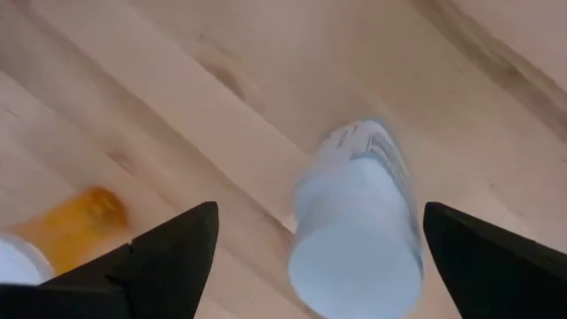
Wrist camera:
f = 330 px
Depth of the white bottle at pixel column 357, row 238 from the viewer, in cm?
8.4 cm.
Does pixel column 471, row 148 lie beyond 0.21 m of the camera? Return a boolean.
False
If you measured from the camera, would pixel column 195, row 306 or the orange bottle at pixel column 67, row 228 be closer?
Pixel column 195, row 306.
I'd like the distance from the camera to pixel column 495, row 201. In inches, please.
6.0 in.
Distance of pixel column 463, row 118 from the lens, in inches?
5.6 in.
